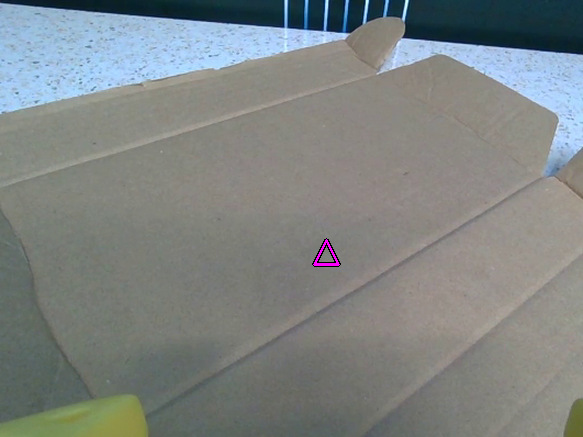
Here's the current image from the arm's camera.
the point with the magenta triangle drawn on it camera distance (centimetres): 21.5
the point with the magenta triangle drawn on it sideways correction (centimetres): 1.4 to the left
